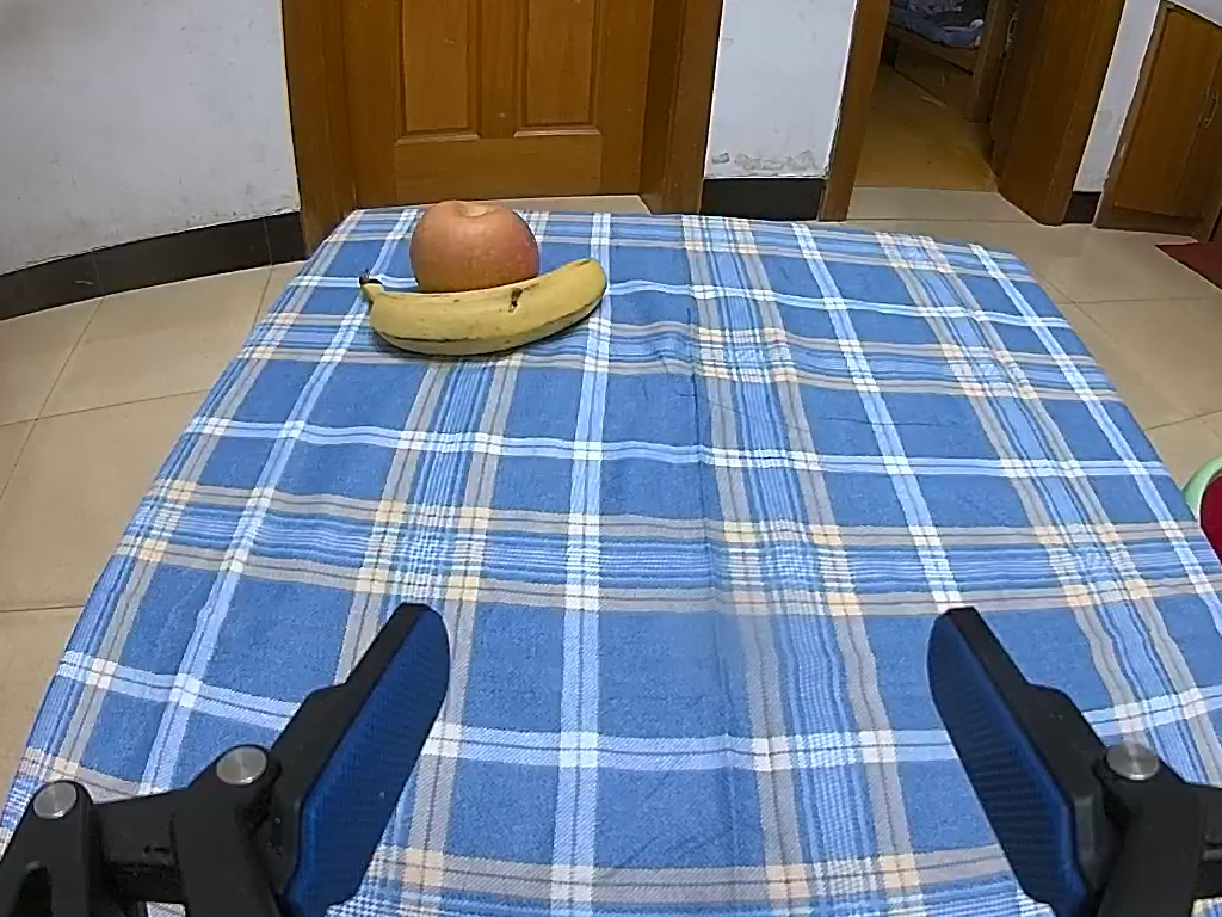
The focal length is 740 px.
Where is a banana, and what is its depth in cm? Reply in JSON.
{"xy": [488, 321], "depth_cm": 37.3}
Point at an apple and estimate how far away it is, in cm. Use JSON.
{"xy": [468, 245], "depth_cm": 38.6}
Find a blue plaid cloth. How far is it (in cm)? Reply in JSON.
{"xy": [687, 903], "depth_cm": 18.8}
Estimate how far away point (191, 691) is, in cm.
21.4
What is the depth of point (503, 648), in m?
0.254
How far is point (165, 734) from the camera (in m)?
0.198
